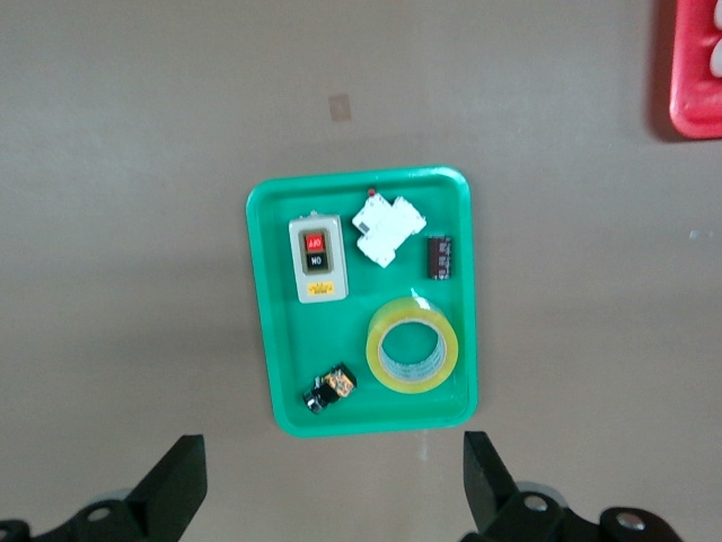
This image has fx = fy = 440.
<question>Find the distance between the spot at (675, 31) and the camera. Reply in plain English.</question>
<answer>Along the camera's viewing axis, the spot at (675, 31) is 49 cm out.</answer>
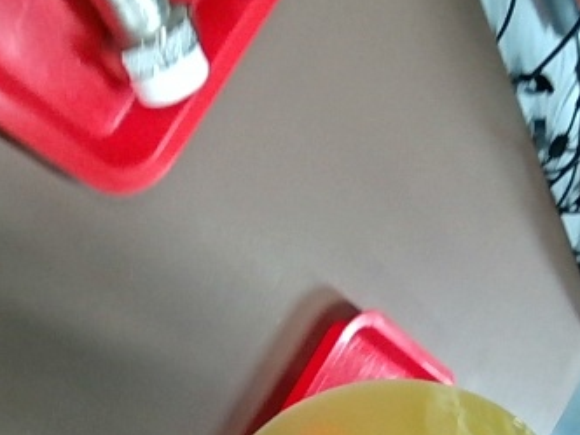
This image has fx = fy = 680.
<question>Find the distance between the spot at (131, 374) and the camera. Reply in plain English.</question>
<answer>Along the camera's viewing axis, the spot at (131, 374) is 45 cm out.</answer>
